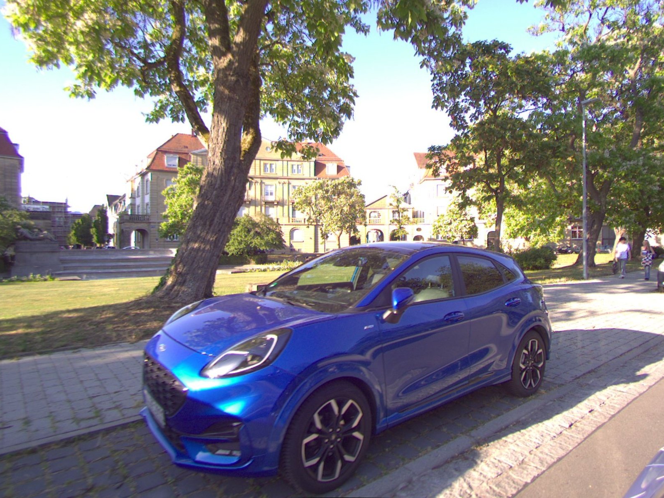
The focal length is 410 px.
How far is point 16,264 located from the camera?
37076 mm

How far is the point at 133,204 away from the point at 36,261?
1723 inches

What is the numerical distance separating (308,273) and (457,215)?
5804cm

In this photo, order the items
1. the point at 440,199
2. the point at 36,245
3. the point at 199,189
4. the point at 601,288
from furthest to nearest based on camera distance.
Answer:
the point at 440,199, the point at 36,245, the point at 601,288, the point at 199,189

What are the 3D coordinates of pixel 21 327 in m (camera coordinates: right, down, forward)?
(-4.59, 1.11, 6.22)

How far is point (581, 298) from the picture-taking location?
10.6 m

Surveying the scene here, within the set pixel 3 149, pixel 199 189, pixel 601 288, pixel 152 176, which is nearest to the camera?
pixel 199 189

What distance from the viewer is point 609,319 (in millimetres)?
8071

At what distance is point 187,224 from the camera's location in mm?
8276

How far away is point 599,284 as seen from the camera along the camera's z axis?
1383cm

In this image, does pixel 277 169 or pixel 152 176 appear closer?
pixel 152 176

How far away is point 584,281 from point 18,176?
3033 inches

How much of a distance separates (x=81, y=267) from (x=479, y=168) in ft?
127

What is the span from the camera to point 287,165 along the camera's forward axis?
259ft

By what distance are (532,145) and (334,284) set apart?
13.8 m

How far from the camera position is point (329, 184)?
59488mm

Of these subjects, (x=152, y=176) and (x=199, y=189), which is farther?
(x=152, y=176)

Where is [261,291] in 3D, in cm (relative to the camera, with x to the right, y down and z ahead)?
(-65, 38, 380)

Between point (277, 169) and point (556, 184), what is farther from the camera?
point (277, 169)

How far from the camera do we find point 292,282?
3758mm

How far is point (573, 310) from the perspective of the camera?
894 cm

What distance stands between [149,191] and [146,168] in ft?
12.5

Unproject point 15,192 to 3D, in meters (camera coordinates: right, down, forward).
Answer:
(-45.71, -7.86, 60.66)
